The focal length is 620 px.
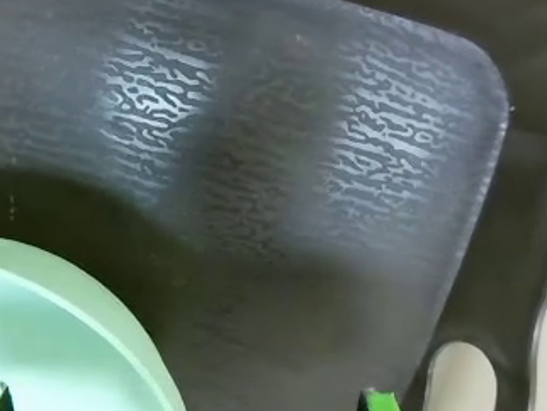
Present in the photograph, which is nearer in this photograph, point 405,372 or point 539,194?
point 539,194

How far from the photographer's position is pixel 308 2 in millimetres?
154

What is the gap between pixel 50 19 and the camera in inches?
5.84

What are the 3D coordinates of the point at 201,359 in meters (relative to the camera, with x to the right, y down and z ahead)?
(-0.021, 0.047, 0.184)

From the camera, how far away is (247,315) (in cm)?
18.0

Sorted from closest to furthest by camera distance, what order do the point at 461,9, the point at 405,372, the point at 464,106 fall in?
the point at 461,9
the point at 464,106
the point at 405,372

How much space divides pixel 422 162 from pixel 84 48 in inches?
3.77

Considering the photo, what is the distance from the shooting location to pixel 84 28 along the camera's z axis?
0.492 ft

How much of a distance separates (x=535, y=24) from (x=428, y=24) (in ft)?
0.095

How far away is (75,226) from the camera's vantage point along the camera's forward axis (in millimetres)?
168

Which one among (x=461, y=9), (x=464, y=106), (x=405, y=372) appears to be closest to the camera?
(x=461, y=9)

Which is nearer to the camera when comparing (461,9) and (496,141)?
(461,9)

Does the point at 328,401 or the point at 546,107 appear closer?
the point at 546,107

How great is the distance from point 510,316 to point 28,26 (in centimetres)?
15.3

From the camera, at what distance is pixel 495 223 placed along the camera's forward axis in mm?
171

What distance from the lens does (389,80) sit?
16.1 cm

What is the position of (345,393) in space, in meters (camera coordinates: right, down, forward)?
(0.024, 0.059, 0.191)

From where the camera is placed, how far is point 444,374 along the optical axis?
0.641 feet

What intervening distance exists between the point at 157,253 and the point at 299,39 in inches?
2.80

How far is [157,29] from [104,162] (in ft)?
0.126

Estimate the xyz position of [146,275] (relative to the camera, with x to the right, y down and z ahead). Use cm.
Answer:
(-3.6, 2.0, 17.4)

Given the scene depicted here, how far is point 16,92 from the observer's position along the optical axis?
0.154 metres

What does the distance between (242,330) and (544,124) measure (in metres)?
0.105
